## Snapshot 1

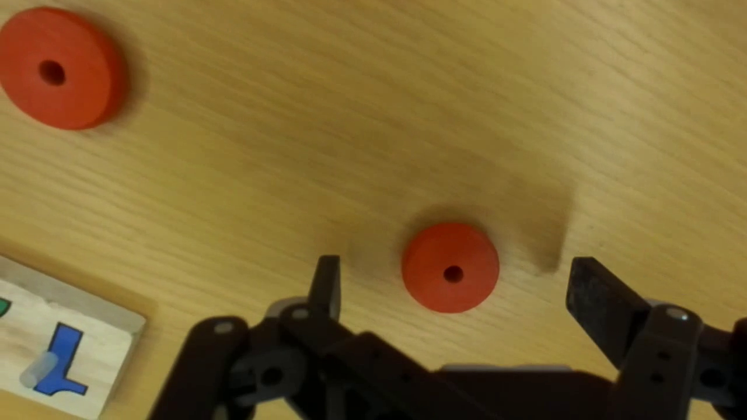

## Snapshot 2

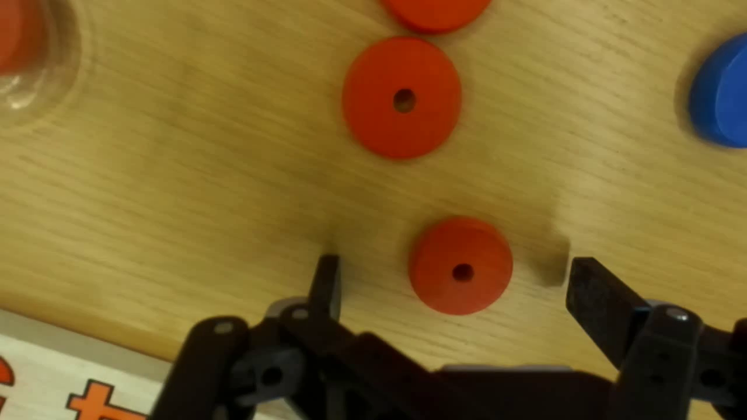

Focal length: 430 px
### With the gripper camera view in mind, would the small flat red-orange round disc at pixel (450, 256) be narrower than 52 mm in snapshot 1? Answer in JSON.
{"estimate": true}

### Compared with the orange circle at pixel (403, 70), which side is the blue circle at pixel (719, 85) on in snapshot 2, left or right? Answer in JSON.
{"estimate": "right"}

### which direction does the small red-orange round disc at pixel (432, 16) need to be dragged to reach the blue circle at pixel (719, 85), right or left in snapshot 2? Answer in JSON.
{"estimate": "right"}

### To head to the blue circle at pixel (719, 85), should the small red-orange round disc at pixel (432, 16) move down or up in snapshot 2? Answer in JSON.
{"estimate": "down"}

